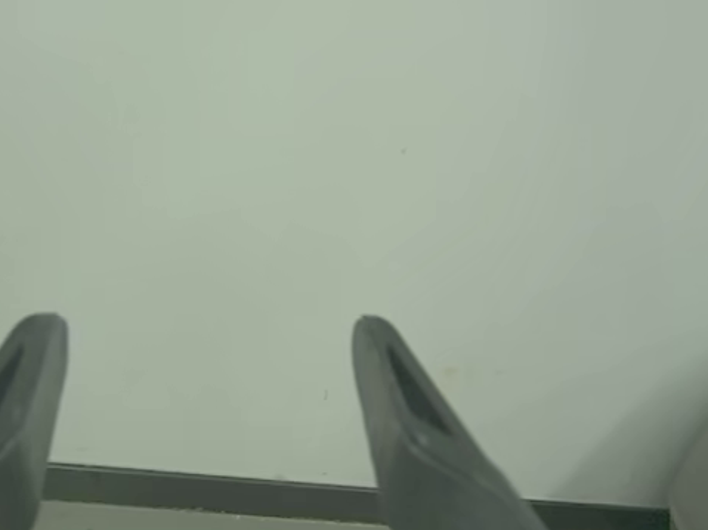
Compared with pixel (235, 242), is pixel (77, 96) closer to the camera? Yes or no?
Yes
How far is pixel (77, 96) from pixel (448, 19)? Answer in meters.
0.293 meters
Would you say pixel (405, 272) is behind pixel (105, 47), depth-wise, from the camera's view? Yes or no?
Yes
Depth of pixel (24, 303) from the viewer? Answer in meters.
0.607 meters
